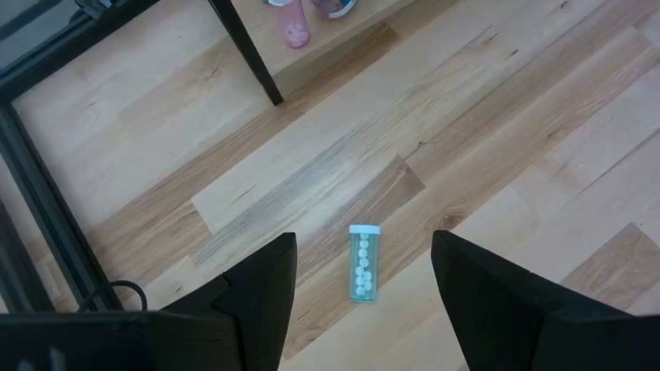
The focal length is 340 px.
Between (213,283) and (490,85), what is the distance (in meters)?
0.336

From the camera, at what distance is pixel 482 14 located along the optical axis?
0.345 metres

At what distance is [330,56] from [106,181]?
265 mm

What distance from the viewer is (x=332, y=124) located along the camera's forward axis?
13.06 inches

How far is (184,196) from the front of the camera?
328 mm

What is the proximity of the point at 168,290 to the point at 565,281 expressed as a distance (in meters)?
0.351

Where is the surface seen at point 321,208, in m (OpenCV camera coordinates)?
(-0.011, 0.018, 0.313)

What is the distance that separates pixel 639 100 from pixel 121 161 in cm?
51.1

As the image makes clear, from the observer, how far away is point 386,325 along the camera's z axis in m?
0.285

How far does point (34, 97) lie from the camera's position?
1.218ft

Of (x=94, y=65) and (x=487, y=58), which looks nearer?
(x=487, y=58)

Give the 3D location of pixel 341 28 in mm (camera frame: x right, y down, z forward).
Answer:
(8, -146, 303)

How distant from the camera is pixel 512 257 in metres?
0.288

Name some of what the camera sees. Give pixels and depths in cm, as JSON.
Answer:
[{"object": "green bottle", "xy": [363, 262], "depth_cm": 28.4}]

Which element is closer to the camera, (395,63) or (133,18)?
(395,63)

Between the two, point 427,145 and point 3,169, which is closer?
point 427,145

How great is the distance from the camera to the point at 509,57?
33.2 cm

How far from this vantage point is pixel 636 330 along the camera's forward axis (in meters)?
0.041
